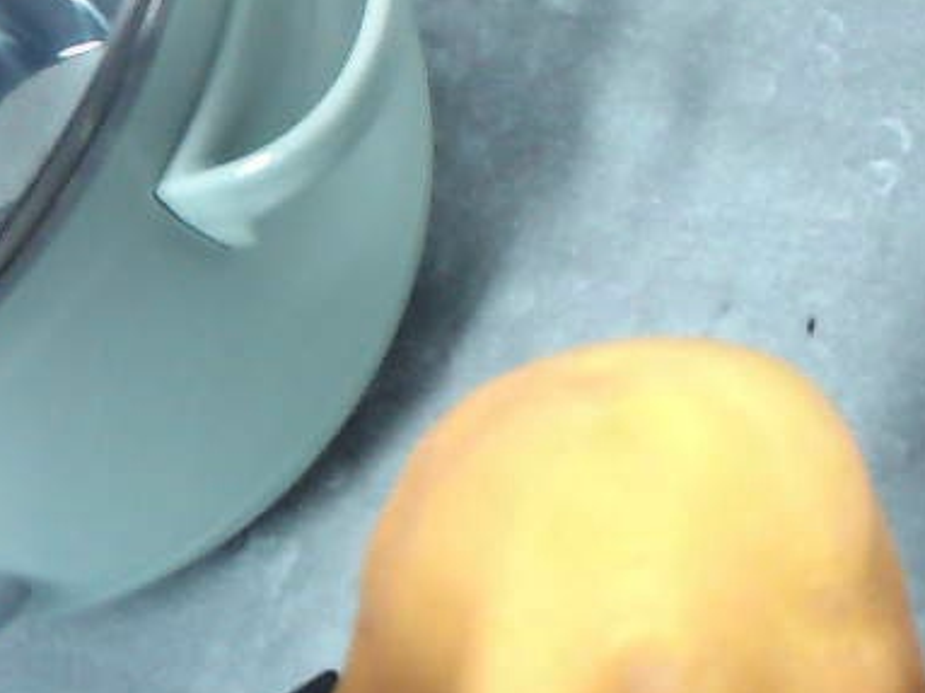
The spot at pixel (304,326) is 6.5 cm above the table.
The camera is 28.4 cm above the table.
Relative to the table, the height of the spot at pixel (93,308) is 11.7 cm.
